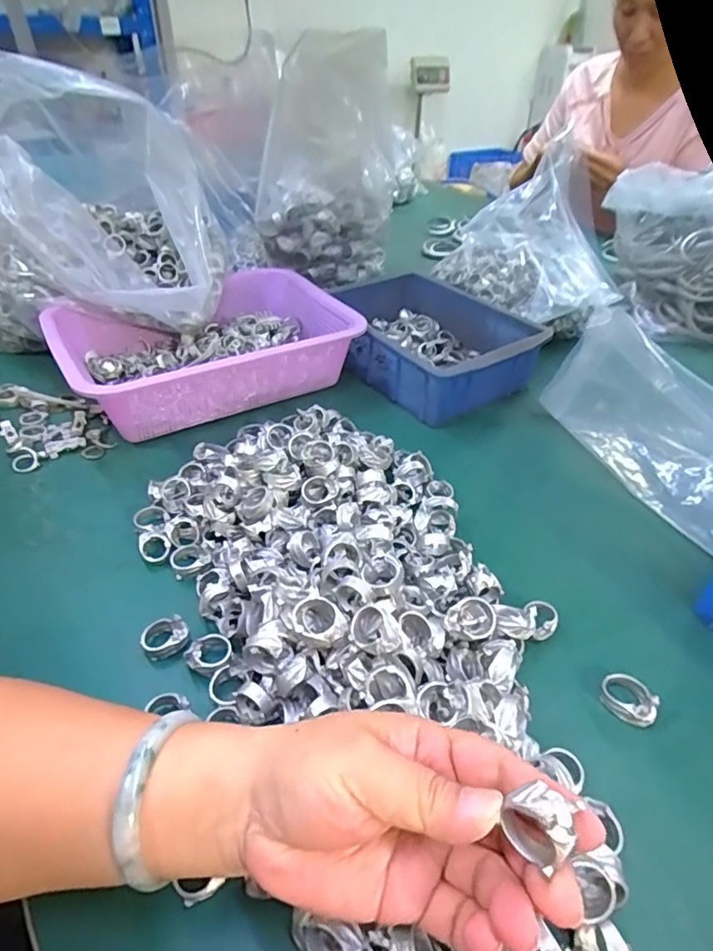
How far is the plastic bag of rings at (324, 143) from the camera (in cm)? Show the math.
Edges: (353, 30), (327, 289)
Real span: about 36.1 cm
Span in pixels = sqrt((353 - 327)^2 + (289 - 30)^2) = 260 px
Focal length: about 530 px
Depth = focal length * real span / span in pixels = 530 * 36.1 / 260 = 73.6 cm
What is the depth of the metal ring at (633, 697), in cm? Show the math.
Edges: (601, 682), (657, 717)
Real span: about 4.1 cm
Span in pixels = sqrt((657 - 601)^2 + (717 - 682)^2) = 66 px
Depth = focal length * real span / span in pixels = 530 * 4.1 / 66 = 32.9 cm
